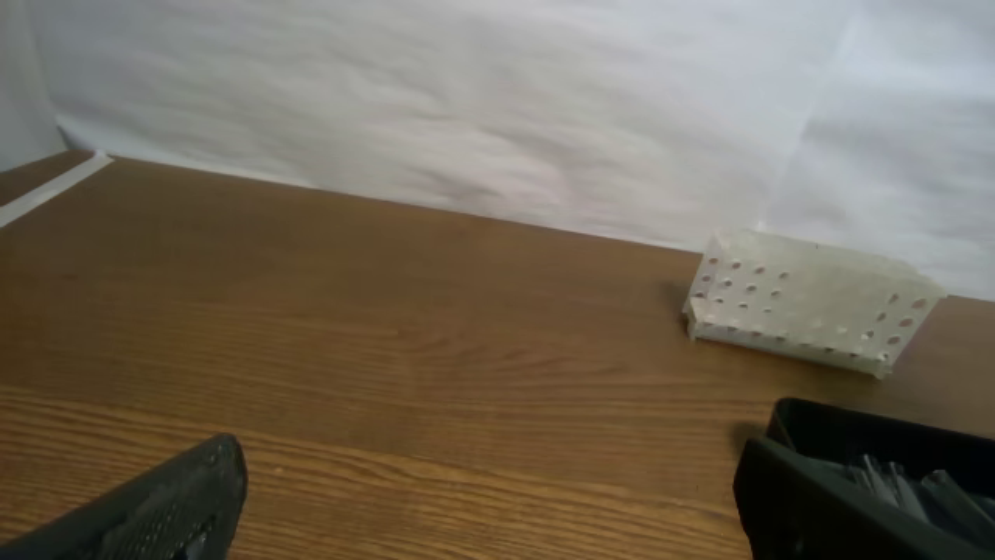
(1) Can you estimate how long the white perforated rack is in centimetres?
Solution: 19.5
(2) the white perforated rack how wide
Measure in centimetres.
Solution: 10.5
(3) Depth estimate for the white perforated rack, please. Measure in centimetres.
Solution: 45.0
